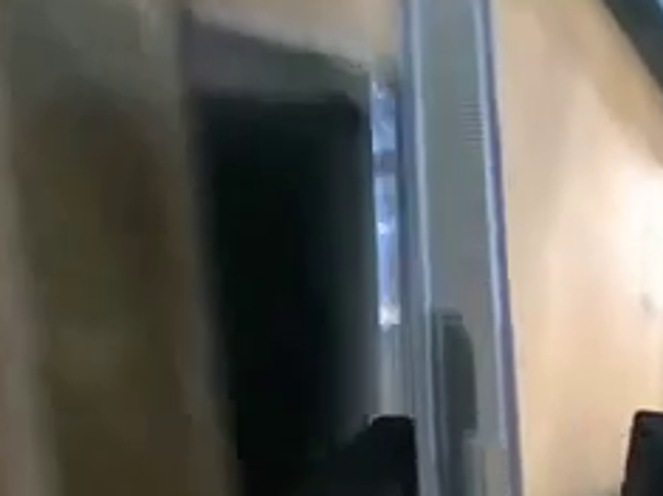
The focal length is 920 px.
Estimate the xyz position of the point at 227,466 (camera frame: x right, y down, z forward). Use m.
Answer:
(-0.021, 0.045, 0.187)

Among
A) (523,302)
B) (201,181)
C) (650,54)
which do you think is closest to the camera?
(201,181)

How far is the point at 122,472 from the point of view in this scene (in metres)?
0.171

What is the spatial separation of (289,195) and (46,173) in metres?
0.059

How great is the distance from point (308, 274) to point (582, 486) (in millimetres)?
132

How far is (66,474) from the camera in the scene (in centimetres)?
16.4

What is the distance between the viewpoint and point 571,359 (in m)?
0.297

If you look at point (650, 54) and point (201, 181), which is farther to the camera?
point (650, 54)

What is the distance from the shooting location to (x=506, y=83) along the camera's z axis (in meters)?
0.299

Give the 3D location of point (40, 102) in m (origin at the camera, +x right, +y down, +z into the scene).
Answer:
(-0.053, -0.027, 0.177)

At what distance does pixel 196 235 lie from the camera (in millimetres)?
194

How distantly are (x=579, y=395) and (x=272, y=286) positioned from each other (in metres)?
0.136

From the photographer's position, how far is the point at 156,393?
0.180m

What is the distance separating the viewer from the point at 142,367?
0.588ft

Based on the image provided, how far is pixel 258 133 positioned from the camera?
213 mm

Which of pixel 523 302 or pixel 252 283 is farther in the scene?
pixel 523 302

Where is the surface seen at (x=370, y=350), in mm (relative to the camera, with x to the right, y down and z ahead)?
(10, 25, 224)

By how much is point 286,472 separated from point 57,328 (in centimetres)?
5.9

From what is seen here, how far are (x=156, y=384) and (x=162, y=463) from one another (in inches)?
0.60

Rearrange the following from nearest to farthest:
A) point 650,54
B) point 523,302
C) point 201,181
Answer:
1. point 201,181
2. point 523,302
3. point 650,54

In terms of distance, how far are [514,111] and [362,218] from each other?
0.093 m

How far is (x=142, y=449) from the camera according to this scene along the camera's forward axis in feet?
0.575
